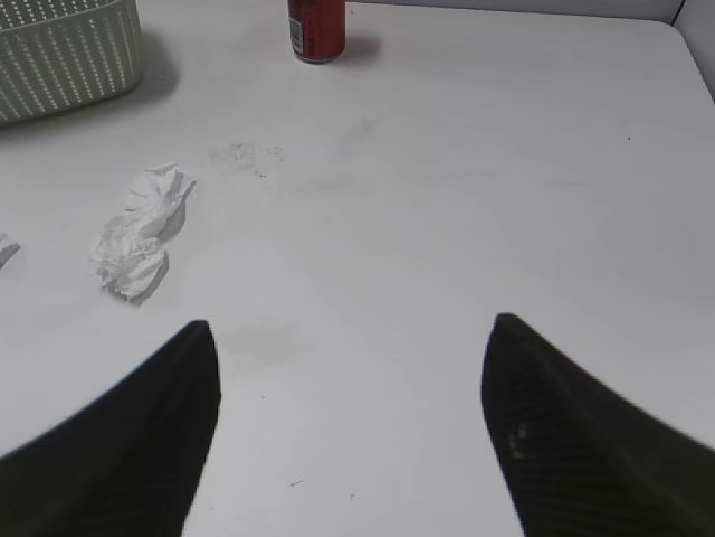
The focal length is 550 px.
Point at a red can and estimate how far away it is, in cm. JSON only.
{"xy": [315, 27], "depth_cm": 53.1}
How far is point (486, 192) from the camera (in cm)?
44.6
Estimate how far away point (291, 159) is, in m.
0.471
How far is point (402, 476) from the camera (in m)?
0.306
